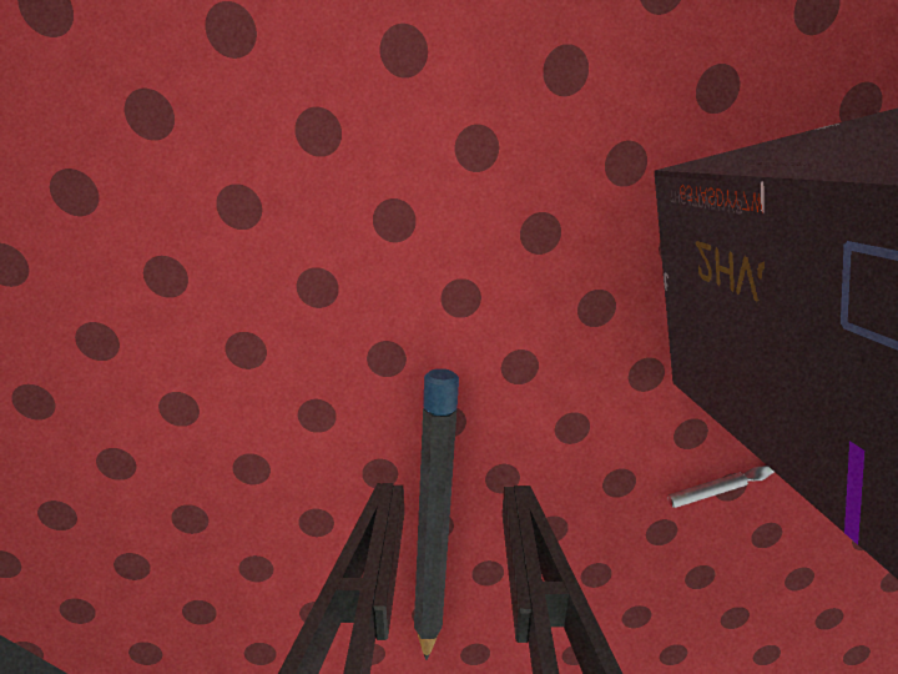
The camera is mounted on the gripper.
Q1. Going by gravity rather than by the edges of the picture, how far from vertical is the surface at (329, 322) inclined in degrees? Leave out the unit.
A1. 90

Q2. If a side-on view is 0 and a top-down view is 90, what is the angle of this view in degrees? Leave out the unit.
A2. 70

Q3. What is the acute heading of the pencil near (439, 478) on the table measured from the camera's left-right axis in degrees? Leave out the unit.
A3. 87

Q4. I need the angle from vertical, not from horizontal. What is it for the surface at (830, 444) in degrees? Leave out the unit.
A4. 0

